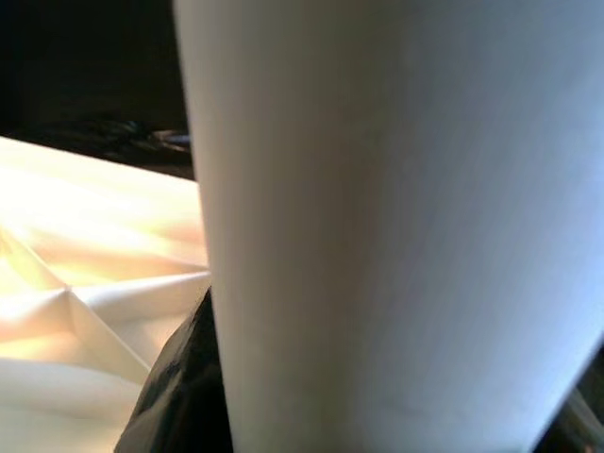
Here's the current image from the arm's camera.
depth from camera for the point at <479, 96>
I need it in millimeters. Around 44 mm.
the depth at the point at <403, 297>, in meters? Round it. Looks like 0.05 m.
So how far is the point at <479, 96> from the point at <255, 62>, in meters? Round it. Somewhere around 0.03 m.
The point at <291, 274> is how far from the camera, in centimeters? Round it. About 5 cm.
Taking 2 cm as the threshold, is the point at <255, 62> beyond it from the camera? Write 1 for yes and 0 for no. 1
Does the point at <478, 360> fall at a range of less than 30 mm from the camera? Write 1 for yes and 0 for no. 0
